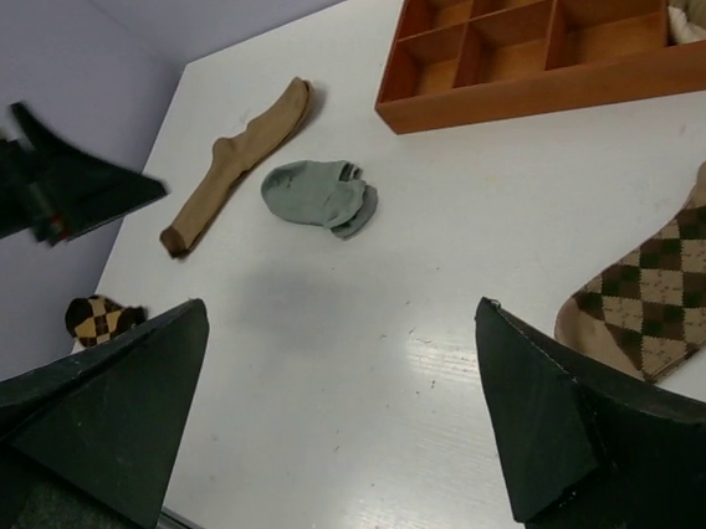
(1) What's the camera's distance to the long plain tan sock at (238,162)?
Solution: 678 mm
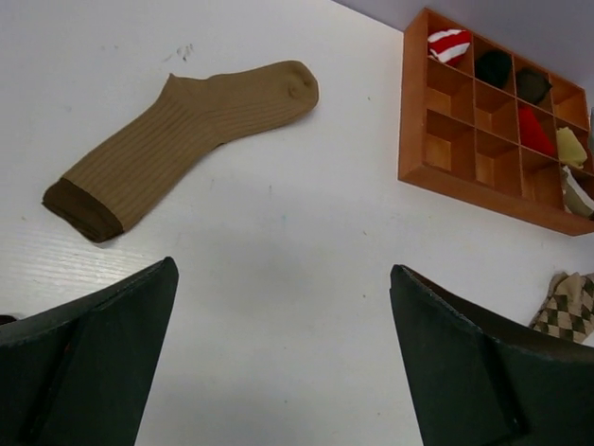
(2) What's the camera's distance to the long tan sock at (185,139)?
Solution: 386 mm
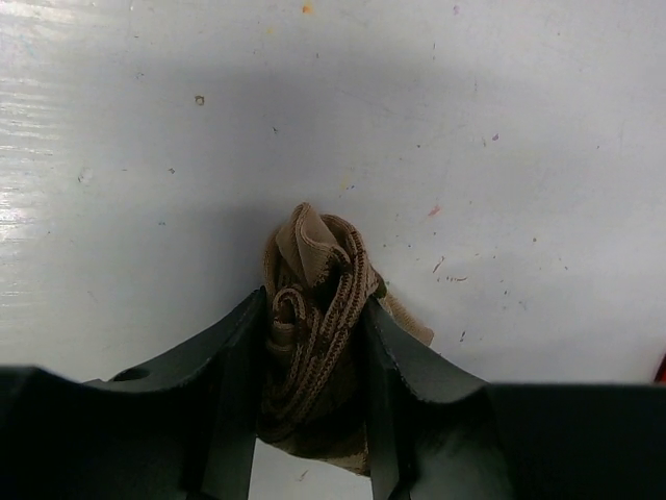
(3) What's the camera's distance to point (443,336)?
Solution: 210 mm
